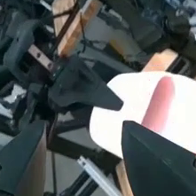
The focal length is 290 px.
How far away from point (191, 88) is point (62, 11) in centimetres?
161.6

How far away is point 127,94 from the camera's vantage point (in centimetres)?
30.4

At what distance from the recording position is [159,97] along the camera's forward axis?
11.60 inches

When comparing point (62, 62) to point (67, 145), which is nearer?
point (62, 62)

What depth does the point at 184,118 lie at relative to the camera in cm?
27.6

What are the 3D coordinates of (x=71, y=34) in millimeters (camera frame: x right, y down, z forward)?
(-157, -372, 1654)

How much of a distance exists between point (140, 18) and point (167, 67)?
21.6cm

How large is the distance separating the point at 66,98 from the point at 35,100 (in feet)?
0.148

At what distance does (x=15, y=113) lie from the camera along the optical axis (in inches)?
13.47

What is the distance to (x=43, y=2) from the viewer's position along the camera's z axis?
264.9 cm

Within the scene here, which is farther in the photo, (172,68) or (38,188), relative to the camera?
(172,68)

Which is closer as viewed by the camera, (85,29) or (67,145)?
(67,145)

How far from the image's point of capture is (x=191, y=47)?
0.626 meters

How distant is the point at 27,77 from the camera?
32.1 centimetres

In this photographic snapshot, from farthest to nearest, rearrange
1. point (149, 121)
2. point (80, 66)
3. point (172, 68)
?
point (172, 68) → point (80, 66) → point (149, 121)

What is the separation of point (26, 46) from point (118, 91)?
110 mm

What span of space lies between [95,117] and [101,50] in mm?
1522

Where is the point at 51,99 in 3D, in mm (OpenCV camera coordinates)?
(-54, 2, 331)

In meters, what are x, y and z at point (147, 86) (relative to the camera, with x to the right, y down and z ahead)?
(0.047, -0.012, 0.288)

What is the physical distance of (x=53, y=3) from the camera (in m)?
2.487

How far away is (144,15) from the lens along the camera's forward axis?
572 mm

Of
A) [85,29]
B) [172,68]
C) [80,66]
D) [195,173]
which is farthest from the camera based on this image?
[85,29]
